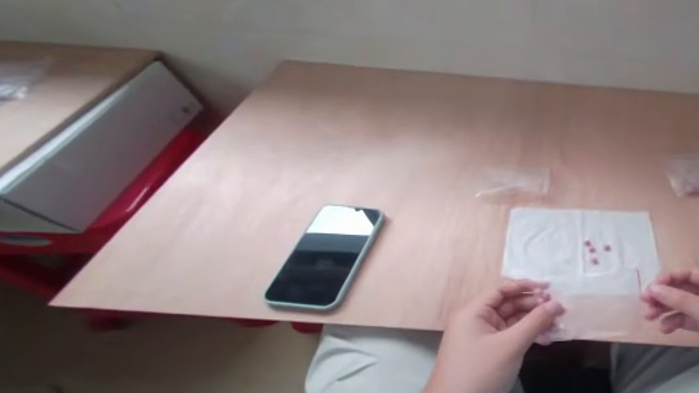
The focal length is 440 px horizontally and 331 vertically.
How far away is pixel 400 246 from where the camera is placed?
0.536m

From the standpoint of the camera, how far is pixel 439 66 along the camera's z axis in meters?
0.723

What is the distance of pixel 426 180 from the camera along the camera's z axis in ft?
1.937

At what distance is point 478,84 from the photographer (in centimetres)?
69.4

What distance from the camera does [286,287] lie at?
1.748 feet

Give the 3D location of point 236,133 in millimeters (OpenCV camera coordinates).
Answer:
(-139, -116, 733)

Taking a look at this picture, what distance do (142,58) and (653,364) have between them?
3.065ft

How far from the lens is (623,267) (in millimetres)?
424

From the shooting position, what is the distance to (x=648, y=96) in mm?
581

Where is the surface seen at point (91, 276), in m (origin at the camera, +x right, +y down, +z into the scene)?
(-0.229, 0.102, 0.617)

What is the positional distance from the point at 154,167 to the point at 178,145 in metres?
0.074

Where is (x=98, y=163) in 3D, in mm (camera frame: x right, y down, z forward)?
(-308, -64, 824)

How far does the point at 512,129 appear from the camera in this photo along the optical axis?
0.607 meters

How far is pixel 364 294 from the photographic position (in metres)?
0.510

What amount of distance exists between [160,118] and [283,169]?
34.1 centimetres

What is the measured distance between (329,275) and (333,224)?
7.6cm

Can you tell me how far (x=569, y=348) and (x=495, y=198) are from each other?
671 mm

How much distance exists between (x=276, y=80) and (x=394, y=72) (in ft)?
0.581
